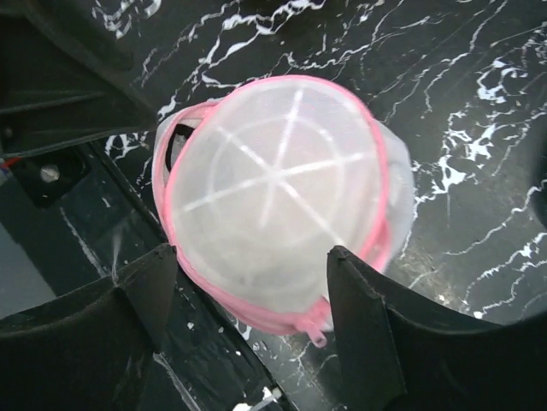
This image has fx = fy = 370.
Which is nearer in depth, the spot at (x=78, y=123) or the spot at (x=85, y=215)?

the spot at (x=78, y=123)

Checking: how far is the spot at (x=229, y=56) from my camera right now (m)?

0.373 m

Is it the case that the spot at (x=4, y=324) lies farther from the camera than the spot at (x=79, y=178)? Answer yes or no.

no

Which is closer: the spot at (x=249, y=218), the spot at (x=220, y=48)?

the spot at (x=249, y=218)

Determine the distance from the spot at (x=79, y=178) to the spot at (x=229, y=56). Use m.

0.199 m

